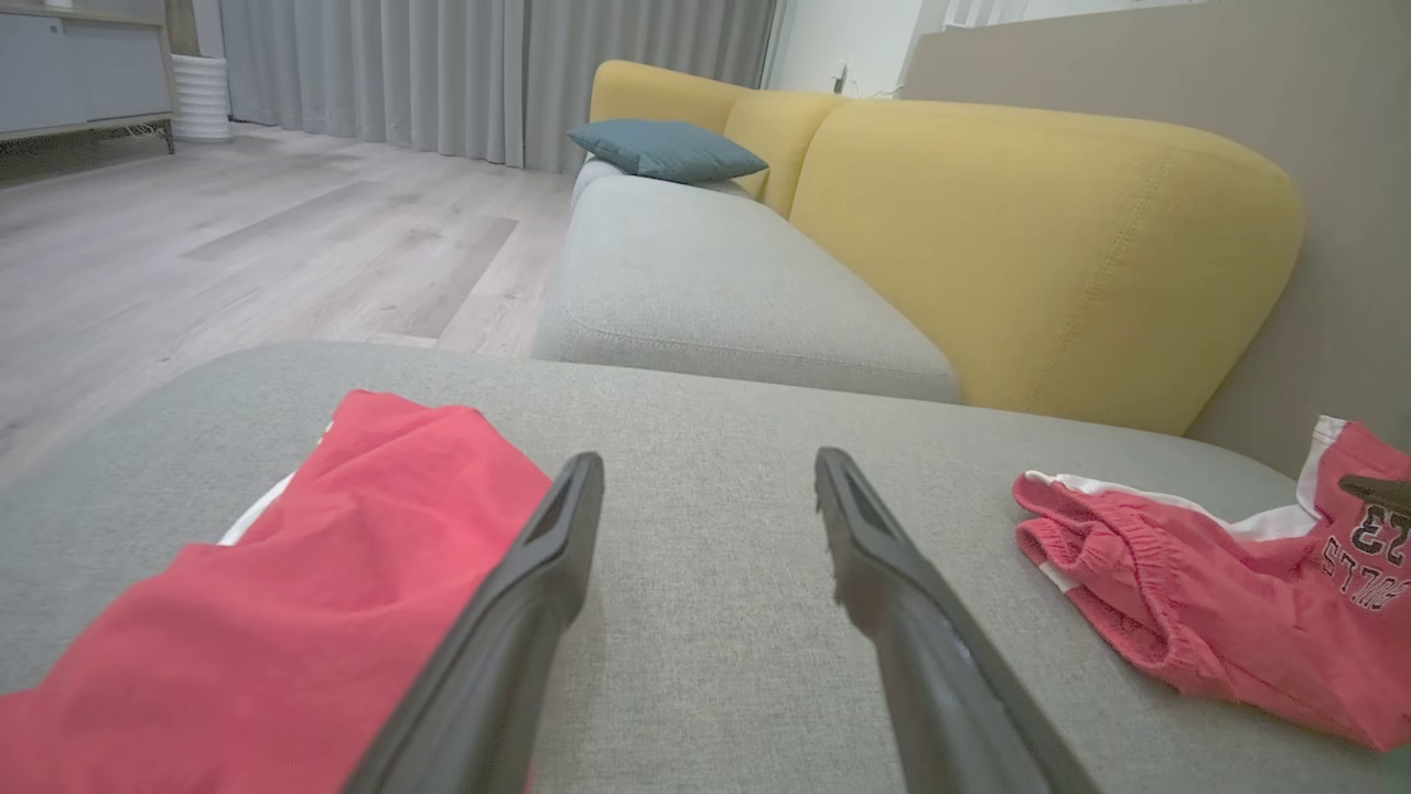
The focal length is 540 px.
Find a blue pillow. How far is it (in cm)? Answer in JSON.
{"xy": [664, 150], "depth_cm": 156.3}
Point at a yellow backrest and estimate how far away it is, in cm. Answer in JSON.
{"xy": [1075, 240], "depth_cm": 62.3}
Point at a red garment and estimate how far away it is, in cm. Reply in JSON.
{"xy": [227, 685], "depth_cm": 13.7}
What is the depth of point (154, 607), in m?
0.138
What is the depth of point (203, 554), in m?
0.161
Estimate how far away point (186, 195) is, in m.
1.728
